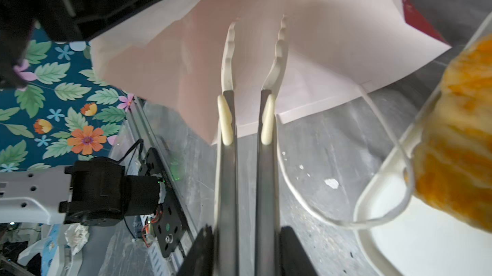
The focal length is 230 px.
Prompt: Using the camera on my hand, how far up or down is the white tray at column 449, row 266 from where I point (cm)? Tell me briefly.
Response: Target offset 7.4 centimeters down.

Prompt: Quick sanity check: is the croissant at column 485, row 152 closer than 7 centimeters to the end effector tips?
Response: No

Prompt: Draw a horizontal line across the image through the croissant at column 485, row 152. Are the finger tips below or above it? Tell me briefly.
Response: The finger tips appear below the croissant at column 485, row 152 in the image.

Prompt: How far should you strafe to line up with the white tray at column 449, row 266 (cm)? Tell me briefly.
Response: About 14.0 centimeters right, I think.

